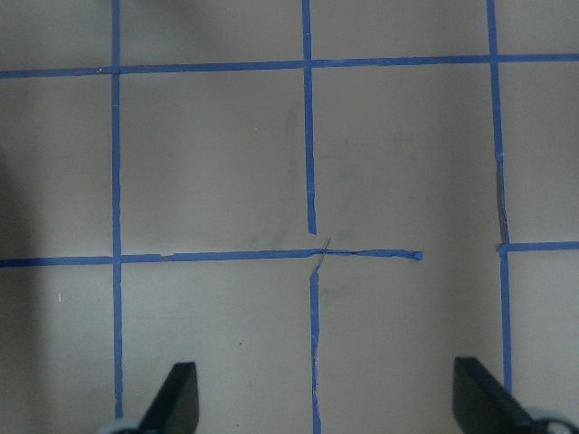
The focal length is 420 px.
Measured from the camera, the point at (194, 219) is 52.2 centimetres away.
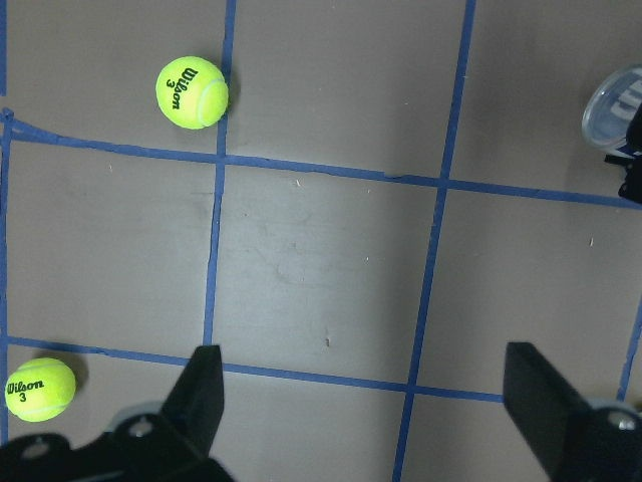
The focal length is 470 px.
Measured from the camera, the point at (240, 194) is 50.8 centimetres away.
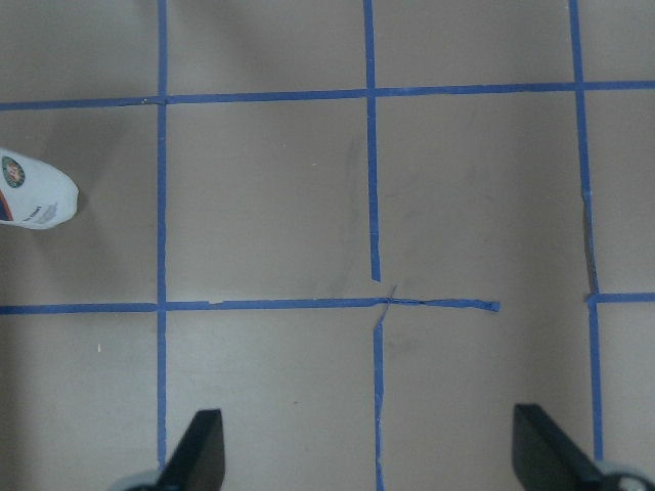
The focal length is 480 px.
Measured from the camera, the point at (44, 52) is 56.0 centimetres away.
